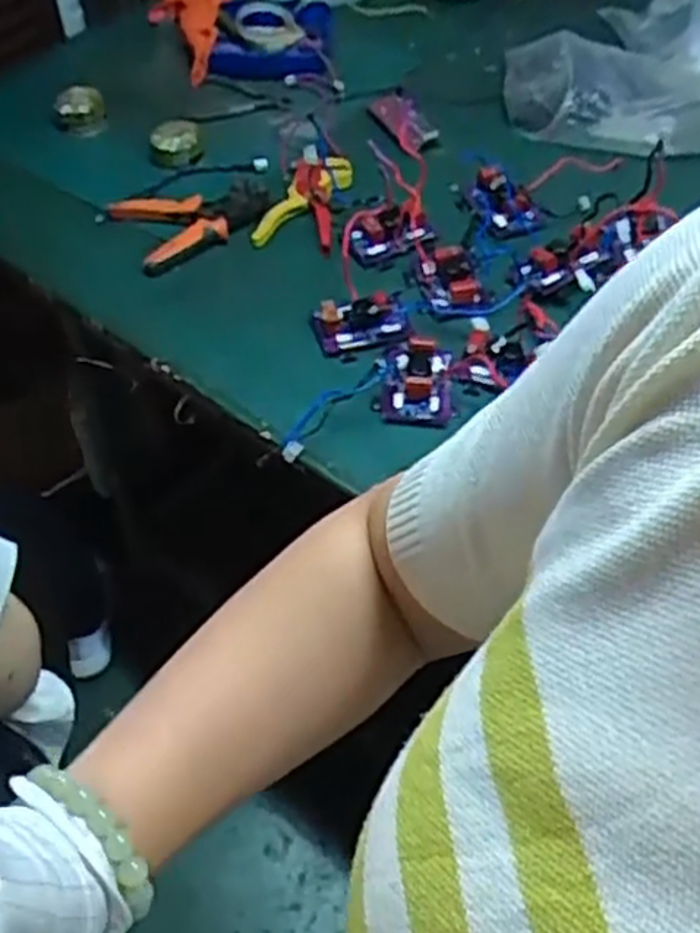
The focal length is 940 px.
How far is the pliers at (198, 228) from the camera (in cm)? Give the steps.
Edges: (141, 262), (272, 201)
Real size across the line of sight ≈ 17.3 cm
Apparent size = √((272 − 141)² + (262 − 201)²) = 145 px
Depth = focal length × real size ÷ apparent size = 940 × 17.3 ÷ 145 = 112.2 cm
